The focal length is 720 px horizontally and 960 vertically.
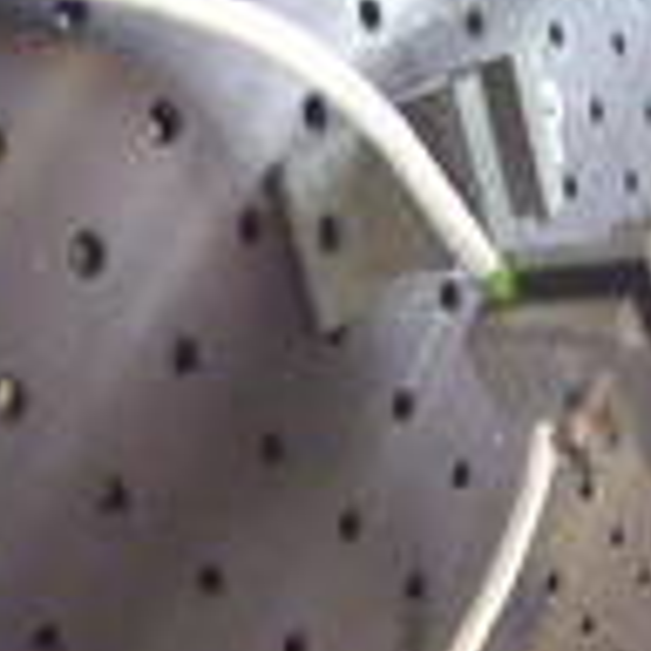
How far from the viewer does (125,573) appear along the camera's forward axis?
0.422 ft

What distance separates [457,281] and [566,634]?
9.3 cm

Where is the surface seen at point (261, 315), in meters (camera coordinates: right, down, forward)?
(-0.013, -0.002, 0.143)

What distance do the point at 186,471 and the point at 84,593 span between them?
0.03 m

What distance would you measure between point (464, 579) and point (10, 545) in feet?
0.37

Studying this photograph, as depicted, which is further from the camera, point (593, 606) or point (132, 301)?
point (593, 606)

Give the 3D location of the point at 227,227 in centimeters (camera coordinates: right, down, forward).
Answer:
(-1.9, -1.4, 13.9)

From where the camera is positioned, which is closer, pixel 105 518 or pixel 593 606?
pixel 105 518

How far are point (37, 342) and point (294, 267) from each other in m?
0.05

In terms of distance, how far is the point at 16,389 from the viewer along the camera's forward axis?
0.12 m

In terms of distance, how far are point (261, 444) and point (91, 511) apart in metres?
0.04

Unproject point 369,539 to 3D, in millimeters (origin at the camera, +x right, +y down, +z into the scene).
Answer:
(10, 37, 160)

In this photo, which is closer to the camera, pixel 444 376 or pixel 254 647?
pixel 254 647

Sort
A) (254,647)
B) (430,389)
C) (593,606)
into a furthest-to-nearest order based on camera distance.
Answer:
(593,606) > (430,389) > (254,647)

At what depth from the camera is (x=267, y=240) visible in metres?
0.14

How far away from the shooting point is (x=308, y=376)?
15.0 centimetres

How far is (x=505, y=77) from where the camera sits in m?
0.15

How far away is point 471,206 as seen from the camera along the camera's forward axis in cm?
14.2

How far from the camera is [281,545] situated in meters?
0.15

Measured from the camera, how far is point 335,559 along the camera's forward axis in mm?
155

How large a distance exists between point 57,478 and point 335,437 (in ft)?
0.20

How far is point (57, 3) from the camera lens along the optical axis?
120mm

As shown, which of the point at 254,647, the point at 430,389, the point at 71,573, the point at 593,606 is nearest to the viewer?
the point at 71,573
